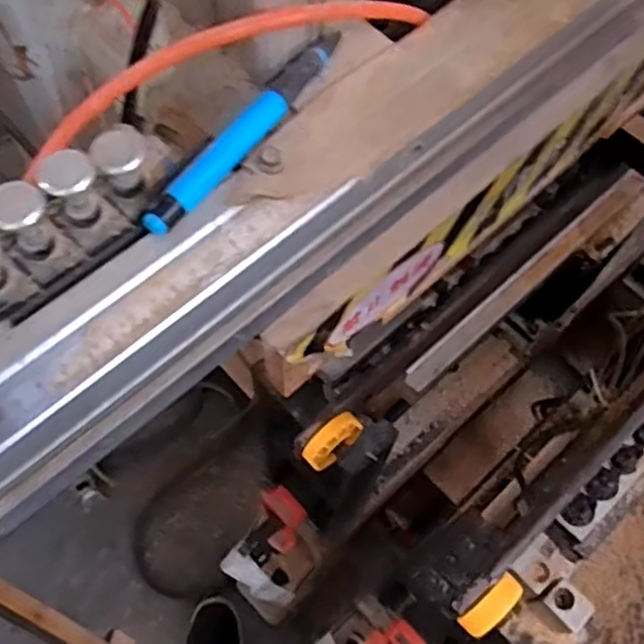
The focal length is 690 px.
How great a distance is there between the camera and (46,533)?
54.15 inches

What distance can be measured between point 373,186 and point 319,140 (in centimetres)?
3.9

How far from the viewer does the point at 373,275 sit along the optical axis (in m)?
0.42

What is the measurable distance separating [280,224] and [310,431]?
252mm

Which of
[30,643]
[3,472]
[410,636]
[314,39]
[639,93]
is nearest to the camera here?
[3,472]

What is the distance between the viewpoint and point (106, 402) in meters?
0.28

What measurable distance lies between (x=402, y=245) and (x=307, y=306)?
0.07 m

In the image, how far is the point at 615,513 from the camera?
2.097 ft

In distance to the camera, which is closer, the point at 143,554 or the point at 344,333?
the point at 344,333

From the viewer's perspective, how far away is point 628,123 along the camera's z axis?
1.968ft

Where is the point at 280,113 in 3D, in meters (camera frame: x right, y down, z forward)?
(-0.018, -0.087, 0.290)

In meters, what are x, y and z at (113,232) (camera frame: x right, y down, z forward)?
(-0.081, -0.035, 0.267)

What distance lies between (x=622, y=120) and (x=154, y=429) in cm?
107.8

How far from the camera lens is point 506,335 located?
1.04 meters

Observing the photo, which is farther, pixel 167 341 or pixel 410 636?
pixel 410 636

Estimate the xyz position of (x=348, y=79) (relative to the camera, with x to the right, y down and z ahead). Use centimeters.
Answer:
(1.2, -10.7, 30.5)

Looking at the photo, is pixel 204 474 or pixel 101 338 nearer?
pixel 101 338

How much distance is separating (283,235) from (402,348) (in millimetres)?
265

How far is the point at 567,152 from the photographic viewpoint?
0.55 meters

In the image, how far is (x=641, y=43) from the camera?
499mm

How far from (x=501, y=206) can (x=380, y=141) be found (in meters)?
0.24

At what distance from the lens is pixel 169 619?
142.4cm

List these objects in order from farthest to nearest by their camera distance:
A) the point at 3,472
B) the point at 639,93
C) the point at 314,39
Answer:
the point at 639,93 → the point at 314,39 → the point at 3,472
